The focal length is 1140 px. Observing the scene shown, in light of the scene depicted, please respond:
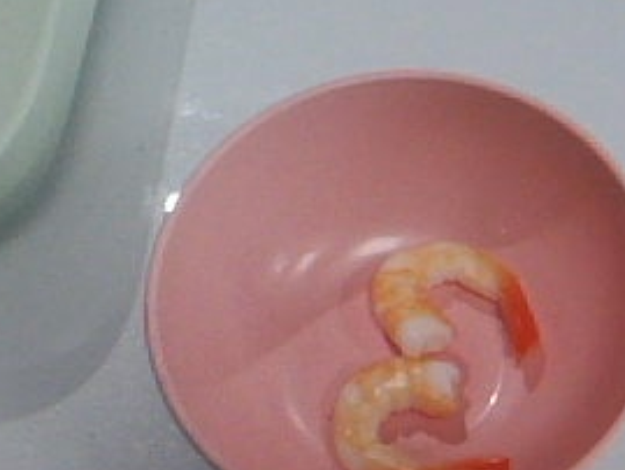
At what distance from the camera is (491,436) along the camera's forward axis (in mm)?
321

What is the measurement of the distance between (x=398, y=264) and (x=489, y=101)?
57 millimetres

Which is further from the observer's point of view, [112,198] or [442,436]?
[112,198]

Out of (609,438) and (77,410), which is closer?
(609,438)

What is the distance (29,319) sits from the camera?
0.371 metres

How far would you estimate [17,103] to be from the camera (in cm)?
33.9

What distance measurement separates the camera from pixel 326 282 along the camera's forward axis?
0.347 meters

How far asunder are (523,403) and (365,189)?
7.9 cm

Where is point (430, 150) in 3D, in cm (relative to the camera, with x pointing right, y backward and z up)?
(3.5, -33.7, 2.5)

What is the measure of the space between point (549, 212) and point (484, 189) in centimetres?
2.2

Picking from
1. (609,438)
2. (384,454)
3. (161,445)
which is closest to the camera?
(609,438)

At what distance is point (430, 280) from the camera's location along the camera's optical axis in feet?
1.119

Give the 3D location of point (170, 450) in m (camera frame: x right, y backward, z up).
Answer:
(-0.042, -0.344, -0.064)

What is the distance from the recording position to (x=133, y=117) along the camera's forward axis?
15.98 inches

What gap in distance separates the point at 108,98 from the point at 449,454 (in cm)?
18.0

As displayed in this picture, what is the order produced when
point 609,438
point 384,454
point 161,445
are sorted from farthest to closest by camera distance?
point 161,445
point 384,454
point 609,438

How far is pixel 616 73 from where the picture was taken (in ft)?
1.290

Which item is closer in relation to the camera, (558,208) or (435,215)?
(558,208)

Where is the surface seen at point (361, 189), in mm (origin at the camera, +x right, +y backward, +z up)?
(15, -344, 14)

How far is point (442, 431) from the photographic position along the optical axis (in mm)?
324

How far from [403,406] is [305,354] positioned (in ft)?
0.111

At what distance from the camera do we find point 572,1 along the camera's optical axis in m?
0.411

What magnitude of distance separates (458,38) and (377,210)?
3.66 inches
